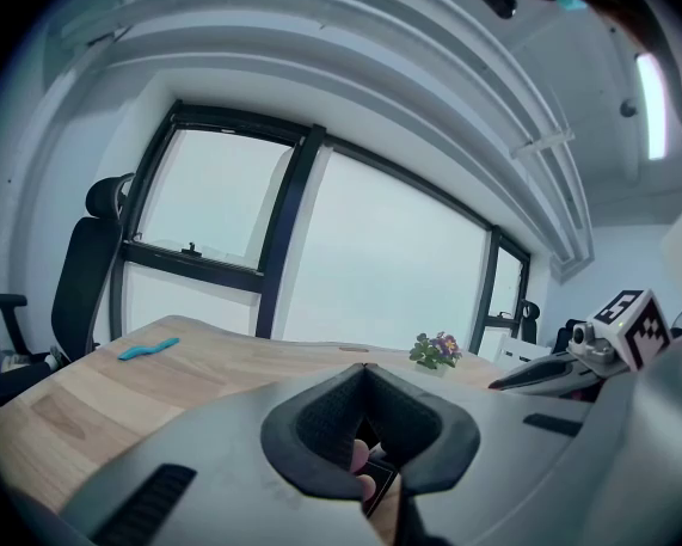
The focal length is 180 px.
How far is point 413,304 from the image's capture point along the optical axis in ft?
3.72

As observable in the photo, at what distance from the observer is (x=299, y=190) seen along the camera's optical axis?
83.6 cm

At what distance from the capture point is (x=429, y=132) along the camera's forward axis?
0.75 m

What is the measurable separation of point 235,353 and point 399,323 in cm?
96.2

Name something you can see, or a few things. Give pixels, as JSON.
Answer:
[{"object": "holder", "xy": [382, 480]}]

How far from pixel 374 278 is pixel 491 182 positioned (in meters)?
1.04

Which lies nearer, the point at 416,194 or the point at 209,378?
the point at 209,378

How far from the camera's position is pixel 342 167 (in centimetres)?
97.8

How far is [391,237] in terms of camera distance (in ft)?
3.51

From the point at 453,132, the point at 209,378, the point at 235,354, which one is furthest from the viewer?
the point at 453,132

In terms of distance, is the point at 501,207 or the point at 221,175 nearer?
the point at 221,175

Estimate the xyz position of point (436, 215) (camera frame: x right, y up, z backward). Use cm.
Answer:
(68.0, 42.0, -115.8)

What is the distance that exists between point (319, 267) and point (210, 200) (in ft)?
2.24

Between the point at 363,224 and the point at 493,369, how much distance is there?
99.5cm

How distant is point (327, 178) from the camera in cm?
96.2

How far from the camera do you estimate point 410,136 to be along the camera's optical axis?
0.75m

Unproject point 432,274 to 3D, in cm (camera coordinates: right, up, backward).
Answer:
(64.4, -0.6, -116.6)

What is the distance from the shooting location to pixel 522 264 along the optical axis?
1.49m
